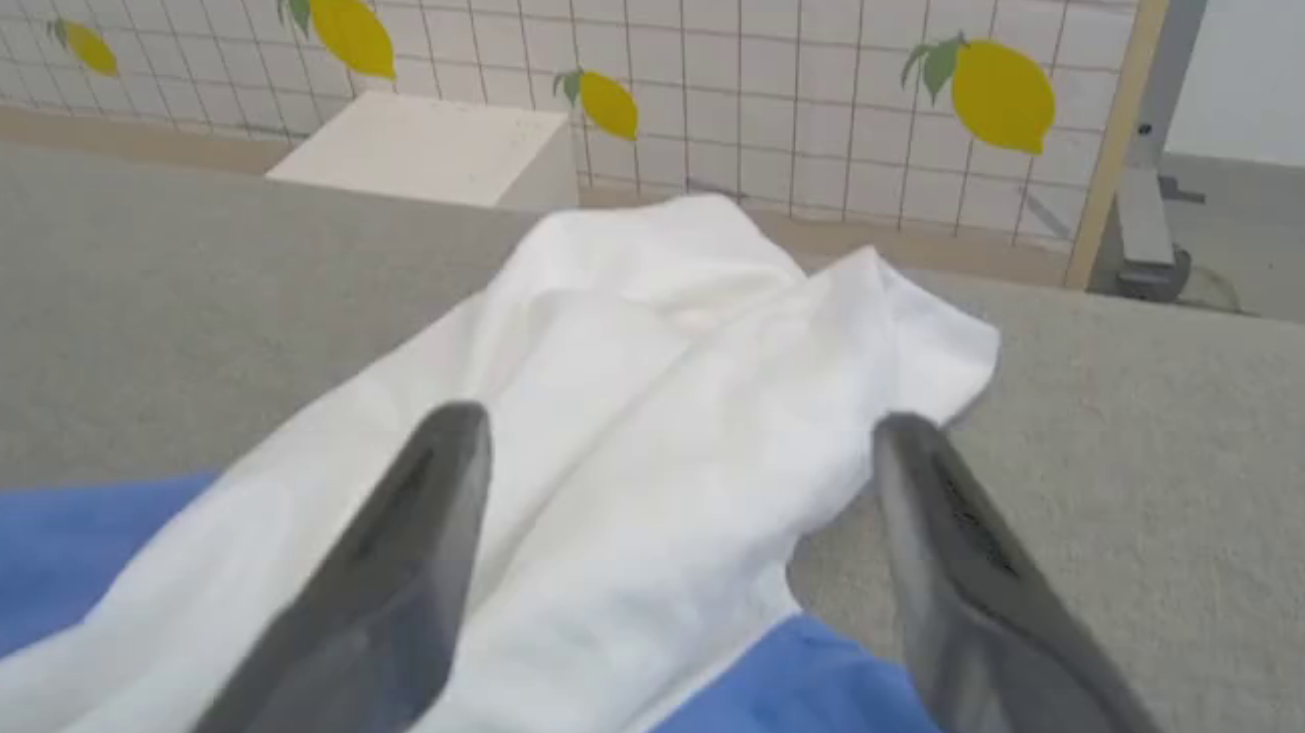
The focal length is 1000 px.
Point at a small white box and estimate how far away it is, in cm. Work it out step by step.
Location: (411, 145)
Opposite edges: (314, 134), (572, 166)
Size in the image = √((572 - 314)² + (166 - 134)²) = 260 px
Physical size ≈ 24.5 cm
Depth = focal length · physical size / size in the image = 1000 · 24.5 / 260 = 94.2 cm
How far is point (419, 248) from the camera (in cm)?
37.2
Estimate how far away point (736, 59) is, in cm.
84.4
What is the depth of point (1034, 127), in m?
0.792
